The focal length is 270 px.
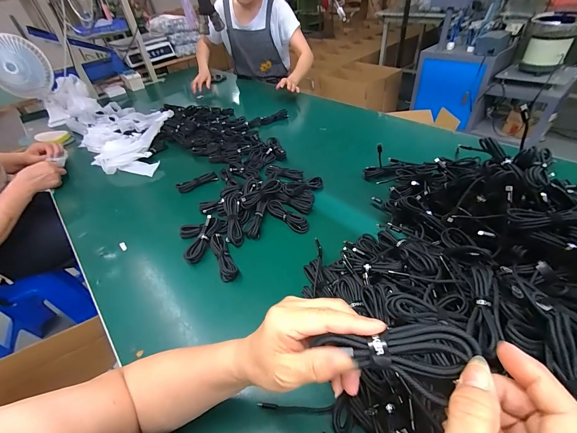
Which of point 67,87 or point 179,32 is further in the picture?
point 179,32

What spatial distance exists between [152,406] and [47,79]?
4.457ft

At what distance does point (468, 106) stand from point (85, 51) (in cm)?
248.5

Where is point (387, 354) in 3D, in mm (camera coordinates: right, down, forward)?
(68, 96, 189)

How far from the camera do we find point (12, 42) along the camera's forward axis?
979 millimetres

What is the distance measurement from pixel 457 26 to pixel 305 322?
258.9 centimetres

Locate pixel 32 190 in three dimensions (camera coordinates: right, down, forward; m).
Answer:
(-0.699, -0.070, 0.745)

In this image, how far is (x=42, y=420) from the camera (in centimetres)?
22.5

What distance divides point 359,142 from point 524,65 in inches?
66.09

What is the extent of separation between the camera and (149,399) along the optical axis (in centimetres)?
29.3

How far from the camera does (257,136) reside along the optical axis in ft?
3.022

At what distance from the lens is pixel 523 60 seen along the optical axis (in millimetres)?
1746

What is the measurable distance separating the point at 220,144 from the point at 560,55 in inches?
81.58

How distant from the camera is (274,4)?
124.1 cm

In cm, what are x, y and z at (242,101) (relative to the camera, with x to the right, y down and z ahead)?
(-23.8, -59.2, 140.8)

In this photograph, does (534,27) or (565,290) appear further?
(534,27)

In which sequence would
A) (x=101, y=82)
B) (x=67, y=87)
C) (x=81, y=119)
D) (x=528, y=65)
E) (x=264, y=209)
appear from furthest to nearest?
(x=528, y=65) > (x=101, y=82) > (x=67, y=87) > (x=81, y=119) > (x=264, y=209)

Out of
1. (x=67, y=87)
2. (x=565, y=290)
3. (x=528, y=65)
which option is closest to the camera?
(x=565, y=290)

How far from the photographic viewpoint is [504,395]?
0.158 metres

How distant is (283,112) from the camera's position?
104.8 centimetres

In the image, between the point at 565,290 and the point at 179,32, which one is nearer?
the point at 565,290

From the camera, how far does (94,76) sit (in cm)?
152.0

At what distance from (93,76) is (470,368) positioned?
2009 millimetres
